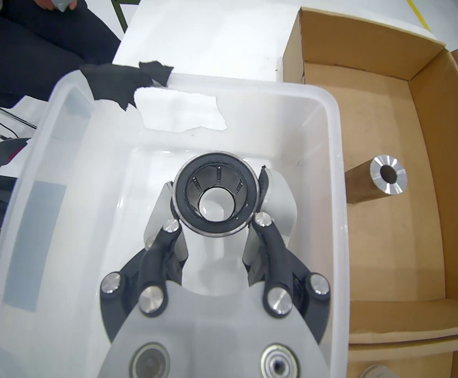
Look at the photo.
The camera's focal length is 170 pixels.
The 3D distance between the sleeve near (357,186) and the box near (393,233) comes to 8.2 centimetres.
To grasp the black bearing near (251,195), the gripper must open about 5.1 centimetres.
Along the camera's viewing axis, the box near (393,233) is 17.7 centimetres out.
